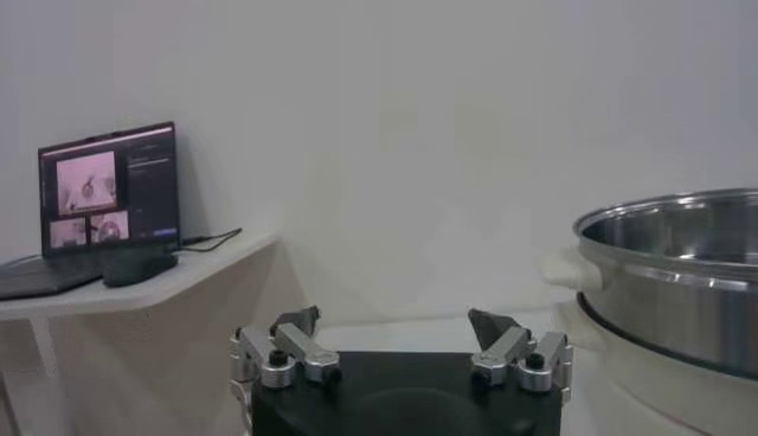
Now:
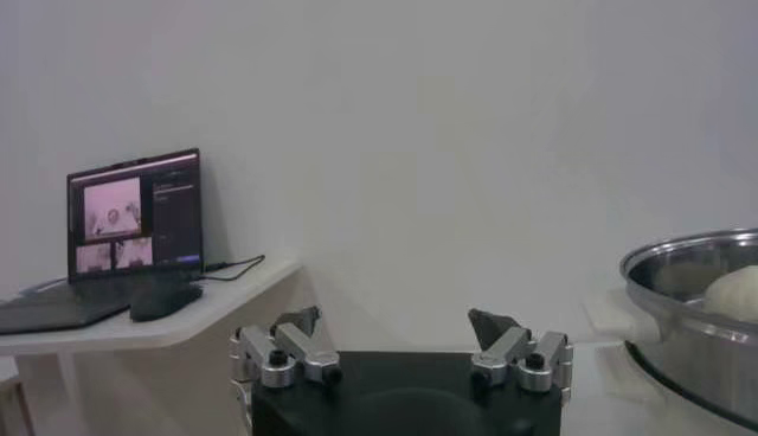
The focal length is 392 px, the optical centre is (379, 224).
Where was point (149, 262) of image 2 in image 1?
[125, 236]
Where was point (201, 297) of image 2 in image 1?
[177, 265]
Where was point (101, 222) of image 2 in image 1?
[75, 196]
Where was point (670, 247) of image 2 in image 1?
[622, 210]
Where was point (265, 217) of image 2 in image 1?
[242, 191]
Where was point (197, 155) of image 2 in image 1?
[172, 129]
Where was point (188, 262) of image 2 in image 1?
[165, 235]
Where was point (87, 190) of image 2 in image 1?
[59, 164]
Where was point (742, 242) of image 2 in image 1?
[686, 205]
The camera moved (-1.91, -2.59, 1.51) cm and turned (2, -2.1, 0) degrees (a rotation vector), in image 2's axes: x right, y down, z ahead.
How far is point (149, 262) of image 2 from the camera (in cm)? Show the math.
Same point in image 1: (125, 236)
Lens distortion: small
With the camera's turn undone = (125, 236) rotated by (-2, 2.1, 0) degrees = (145, 249)
Disparity in y = 249 − 262 = -13 px
Pixels from centre = 249 − 224 = 25 px
Depth = (focal length × move down − pixels from centre × move ahead) ÷ disparity = (392 × (-2.59) − 25 × 1.51) ÷ (-13) = (-1015.28 − 37.75) ÷ (-13) = -1053.03 ÷ (-13) = 81.0 cm
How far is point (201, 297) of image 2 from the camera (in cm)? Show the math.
Same point in image 1: (177, 265)
Lens distortion: small
With the camera's turn undone = (177, 265) rotated by (-2, 2.1, 0) degrees = (194, 278)
Disparity in y = 278 − 297 = -19 px
Pixels from centre = 278 − 224 = 54 px
Depth = (focal length × move down − pixels from centre × move ahead) ÷ disparity = (392 × (-2.59) − 54 × 1.51) ÷ (-19) = (-1015.28 − 81.54) ÷ (-19) = -1096.82 ÷ (-19) = 57.7 cm
